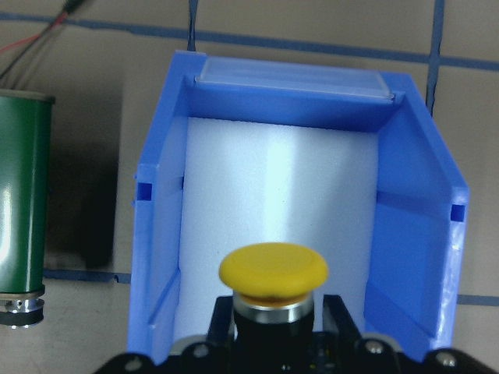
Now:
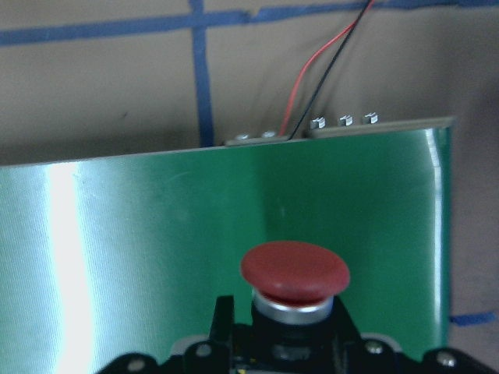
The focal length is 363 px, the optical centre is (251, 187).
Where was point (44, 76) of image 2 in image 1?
out of view
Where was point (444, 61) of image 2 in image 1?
[118, 70]
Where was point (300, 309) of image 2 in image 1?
moved
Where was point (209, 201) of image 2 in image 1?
out of view
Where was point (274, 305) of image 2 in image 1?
moved
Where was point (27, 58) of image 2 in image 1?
out of view
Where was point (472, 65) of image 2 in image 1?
[141, 76]
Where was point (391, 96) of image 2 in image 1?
[75, 89]
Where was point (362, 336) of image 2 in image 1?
on the gripper
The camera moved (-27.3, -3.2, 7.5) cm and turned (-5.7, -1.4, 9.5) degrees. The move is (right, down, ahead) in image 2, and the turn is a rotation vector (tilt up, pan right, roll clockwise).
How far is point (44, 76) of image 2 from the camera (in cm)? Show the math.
Same point in image 1: out of view, so can't triangulate
Estimated depth ≈ 24.8 cm
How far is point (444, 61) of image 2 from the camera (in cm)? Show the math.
Same point in image 1: (118, 70)
Lens distortion: small
Without the rotation = (118, 70) rotated by (5.7, 1.4, -9.5) degrees = (103, 54)
Shift in x = 103 - 444 = -341 px
Pixels from centre = 103 - 251 = -148 px
Depth = (focal length * move right - pixels from centre * move ahead) / shift = (363 * (-27.3) - (-148) * 7.5) / (-341) = (-9909.9 - (-1110)) / (-341) = -8799.9 / (-341) = 25.8 cm
